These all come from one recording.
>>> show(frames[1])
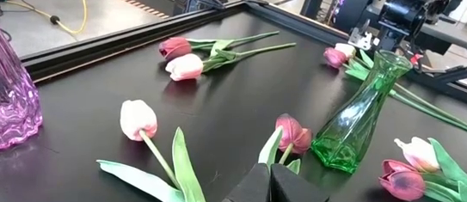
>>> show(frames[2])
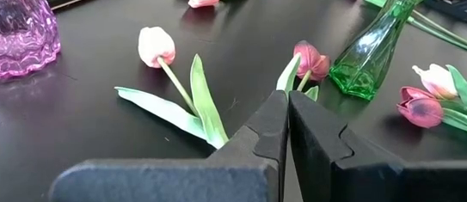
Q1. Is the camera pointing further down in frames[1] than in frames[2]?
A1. no

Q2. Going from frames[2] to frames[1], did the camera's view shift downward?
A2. no

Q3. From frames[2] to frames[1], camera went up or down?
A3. up

